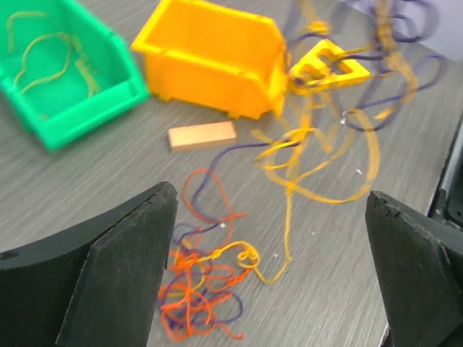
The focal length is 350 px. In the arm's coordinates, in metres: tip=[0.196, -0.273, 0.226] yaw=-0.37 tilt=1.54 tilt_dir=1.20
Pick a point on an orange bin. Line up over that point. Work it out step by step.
Orange bin: pixel (211, 46)
Going straight down, the gripper lands at: (229, 321)
Gap right in the image ≈ -0.056 m
Gap up in the image ≈ 0.349 m
Image right, in the arm's axes = (cos(yaw), sin(yaw)) = (cos(-0.37), sin(-0.37)) = (0.932, -0.362)
Image up, in the arm's axes = (-sin(yaw), cos(yaw)) = (0.362, 0.932)
Move = gap right × image right + gap up × image up = -0.056 × (0.932, -0.362) + 0.349 × (0.362, 0.932) = (0.074, 0.346) m
Goal = tip + move = (0.196, -0.273) + (0.074, 0.346) = (0.270, 0.073) m
Distance to move = √(0.074² + 0.346²) = 0.354 m
Lined up to begin with (within 0.02 m)? 0.354 ≥ 0.02, so no
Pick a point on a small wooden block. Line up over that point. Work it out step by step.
Small wooden block: pixel (209, 135)
Going straight down, the gripper lands at: (229, 321)
Gap right in the image ≈ -0.042 m
Gap up in the image ≈ 0.198 m
Image right, in the arm's axes = (cos(yaw), sin(yaw)) = (cos(-0.37), sin(-0.37)) = (0.932, -0.362)
Image up, in the arm's axes = (-sin(yaw), cos(yaw)) = (0.362, 0.932)
Move = gap right × image right + gap up × image up = -0.042 × (0.932, -0.362) + 0.198 × (0.362, 0.932) = (0.033, 0.200) m
Goal = tip + move = (0.196, -0.273) + (0.033, 0.200) = (0.229, -0.073) m
Distance to move = √(0.033² + 0.200²) = 0.203 m
Lined up to begin with (within 0.02 m)? 0.203 ≥ 0.02, so no
